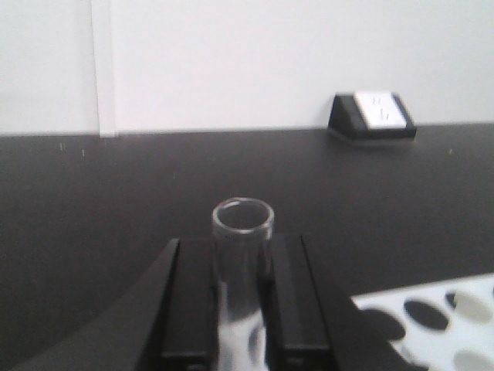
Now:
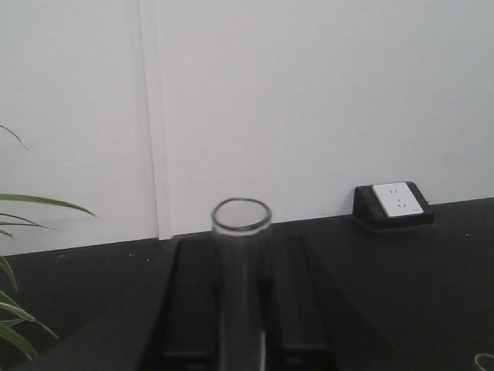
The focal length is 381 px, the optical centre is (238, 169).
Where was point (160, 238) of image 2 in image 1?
[102, 134]
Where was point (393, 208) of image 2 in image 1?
[374, 119]
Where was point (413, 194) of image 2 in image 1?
[396, 106]
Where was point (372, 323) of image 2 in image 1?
[354, 226]
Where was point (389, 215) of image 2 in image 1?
[370, 127]
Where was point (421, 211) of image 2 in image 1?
[404, 126]
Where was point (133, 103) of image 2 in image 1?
out of view
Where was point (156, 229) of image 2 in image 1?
[96, 122]
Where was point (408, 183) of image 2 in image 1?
[393, 94]
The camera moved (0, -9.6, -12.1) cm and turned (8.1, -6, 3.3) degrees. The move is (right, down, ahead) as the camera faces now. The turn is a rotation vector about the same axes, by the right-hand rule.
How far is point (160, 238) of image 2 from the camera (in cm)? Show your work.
Match in image 1: (102, 134)
Lens distortion: small
With the camera's turn undone = (102, 134) rotated by (-8.1, 6, -3.3) degrees = (146, 195)
Disparity in y = 195 − 238 = -43 px
Pixels from centre = 195 − 169 = 26 px
Depth = (focal length × move down − pixels from centre × move ahead) / disparity = (381 × (-9.6) − 26 × (-12.1)) / (-43) = (-3657.6 − (-314.6)) / (-43) = -3343 / (-43) = 77.7 cm
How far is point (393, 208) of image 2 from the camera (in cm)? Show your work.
Match in image 1: (374, 119)
Lens distortion: small
With the camera's turn undone = (374, 119) rotated by (-8.1, 6, -3.3) degrees = (418, 163)
Disparity in y = 163 − 208 = -45 px
Pixels from centre = 163 − 169 = -6 px
Depth = (focal length × move down − pixels from centre × move ahead) / disparity = (381 × (-9.6) − (-6) × (-12.1)) / (-45) = (-3657.6 − 72.6) / (-45) = -3730.2 / (-45) = 82.9 cm
